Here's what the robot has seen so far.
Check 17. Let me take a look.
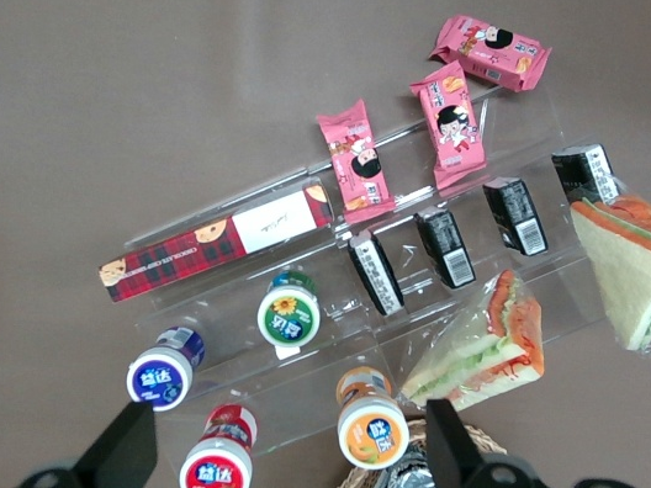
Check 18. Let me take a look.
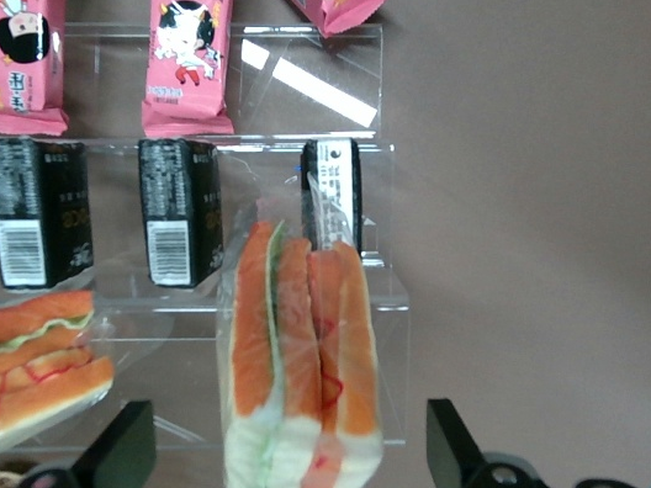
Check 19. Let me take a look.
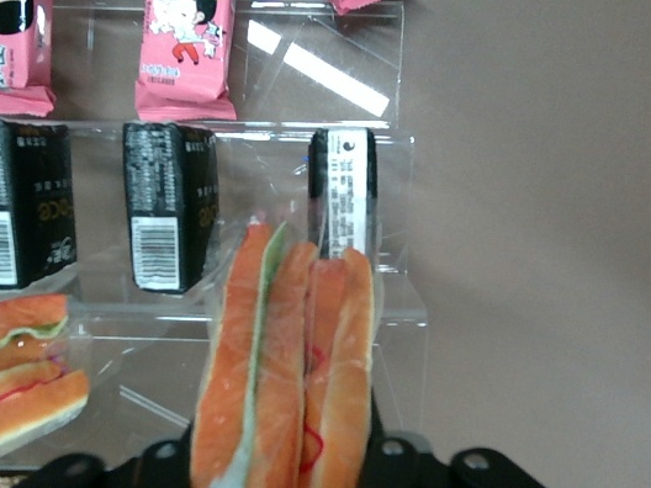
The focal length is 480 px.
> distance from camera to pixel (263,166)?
Approx. 0.335 meters
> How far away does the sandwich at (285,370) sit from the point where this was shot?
Approx. 0.122 meters
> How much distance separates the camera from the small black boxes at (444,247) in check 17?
Approx. 0.438 meters
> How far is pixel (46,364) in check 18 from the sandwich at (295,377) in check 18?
Approx. 0.122 meters
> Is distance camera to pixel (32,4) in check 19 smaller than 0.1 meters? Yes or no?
No
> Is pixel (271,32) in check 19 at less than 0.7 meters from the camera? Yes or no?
Yes
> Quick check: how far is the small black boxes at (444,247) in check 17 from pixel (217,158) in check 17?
Approx. 0.288 meters
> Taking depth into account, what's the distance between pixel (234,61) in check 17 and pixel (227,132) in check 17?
Approx. 0.082 meters
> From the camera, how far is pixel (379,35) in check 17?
Approx. 0.548 meters
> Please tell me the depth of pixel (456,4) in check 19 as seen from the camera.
Approx. 0.321 meters
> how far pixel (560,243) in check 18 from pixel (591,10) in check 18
Approx. 0.180 meters
